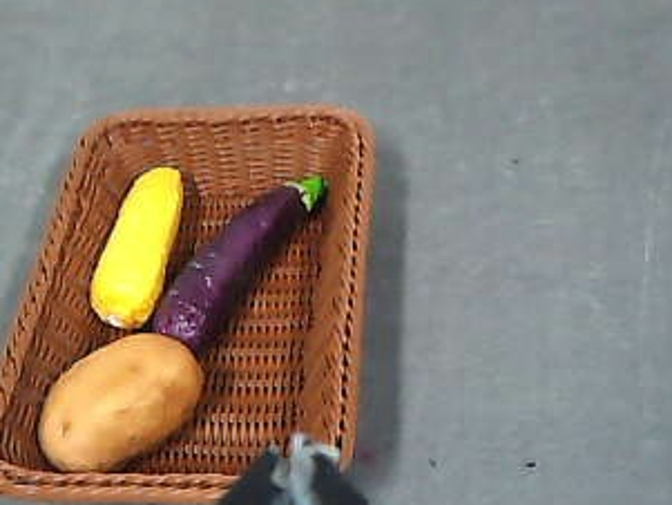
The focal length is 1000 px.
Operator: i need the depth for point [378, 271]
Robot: ~63.6 centimeters
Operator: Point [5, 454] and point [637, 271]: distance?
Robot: ~38.3 centimeters
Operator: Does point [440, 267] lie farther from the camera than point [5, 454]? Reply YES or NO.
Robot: YES
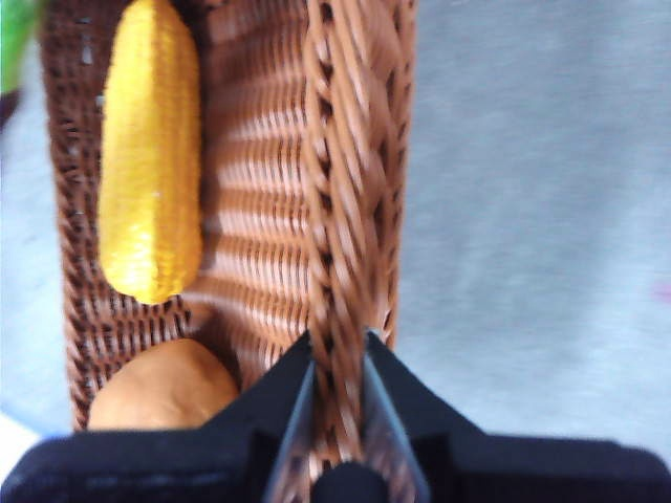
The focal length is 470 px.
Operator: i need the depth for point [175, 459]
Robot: ~5.4 centimeters
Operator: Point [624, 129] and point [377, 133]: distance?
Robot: ~18.6 centimeters
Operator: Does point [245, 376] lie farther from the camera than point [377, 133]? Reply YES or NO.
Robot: YES
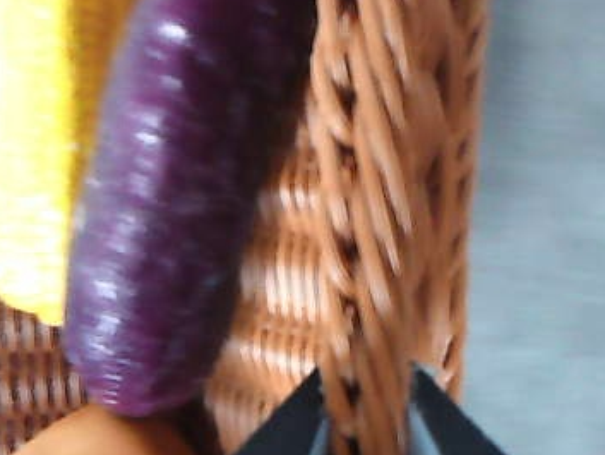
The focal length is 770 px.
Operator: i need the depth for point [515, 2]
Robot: ~21.2 centimeters
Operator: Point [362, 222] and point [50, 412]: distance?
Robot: ~16.3 centimeters
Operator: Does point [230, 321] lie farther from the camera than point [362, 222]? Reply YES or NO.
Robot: YES
